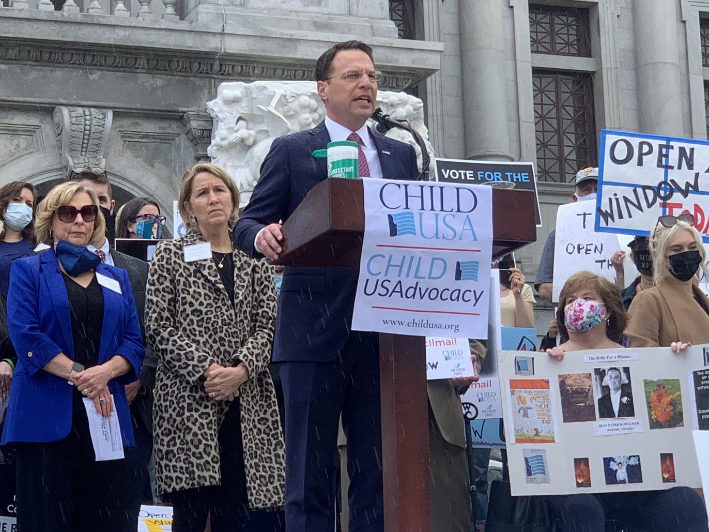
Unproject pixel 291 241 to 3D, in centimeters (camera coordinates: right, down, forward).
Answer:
(-21, -8, 526)

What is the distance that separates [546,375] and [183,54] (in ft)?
22.4

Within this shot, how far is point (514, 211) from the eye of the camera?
17.1 ft

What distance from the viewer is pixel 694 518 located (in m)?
6.82

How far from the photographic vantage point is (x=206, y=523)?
6.93m

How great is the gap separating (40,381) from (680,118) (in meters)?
16.4

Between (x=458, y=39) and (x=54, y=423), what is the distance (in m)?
15.6

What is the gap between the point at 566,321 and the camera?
7.35 m

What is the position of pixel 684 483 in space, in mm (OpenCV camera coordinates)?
(1424, 938, 6920)

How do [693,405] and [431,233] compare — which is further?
[693,405]

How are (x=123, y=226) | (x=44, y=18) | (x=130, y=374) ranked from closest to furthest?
(x=130, y=374), (x=123, y=226), (x=44, y=18)

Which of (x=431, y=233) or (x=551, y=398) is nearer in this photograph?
(x=431, y=233)

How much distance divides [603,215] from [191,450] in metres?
3.45

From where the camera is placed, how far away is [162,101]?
43.7 feet

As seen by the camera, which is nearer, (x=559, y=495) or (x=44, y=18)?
(x=559, y=495)

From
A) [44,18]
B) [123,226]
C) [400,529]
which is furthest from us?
[44,18]

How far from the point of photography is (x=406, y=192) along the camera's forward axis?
5073 mm

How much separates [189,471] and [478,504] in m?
2.42

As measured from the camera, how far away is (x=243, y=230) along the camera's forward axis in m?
5.64

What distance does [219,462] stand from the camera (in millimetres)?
6705

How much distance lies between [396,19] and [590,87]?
2.98 metres

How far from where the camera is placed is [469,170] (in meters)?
13.2

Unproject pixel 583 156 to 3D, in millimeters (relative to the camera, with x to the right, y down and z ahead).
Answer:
(3105, -1486, 21682)
